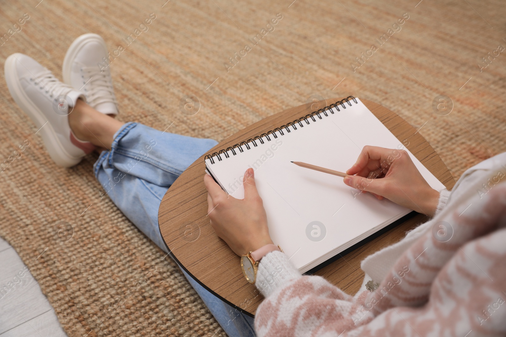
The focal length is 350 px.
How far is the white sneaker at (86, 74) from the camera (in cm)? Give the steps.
Opposite edges: (88, 33), (101, 113)
Actual span across the view ≈ 26.8 cm
Span in the image = √((101 − 88)² + (113 − 33)²) = 81 px
Depth = focal length × actual span ÷ span in the image = 350 × 26.8 ÷ 81 = 115.8 cm
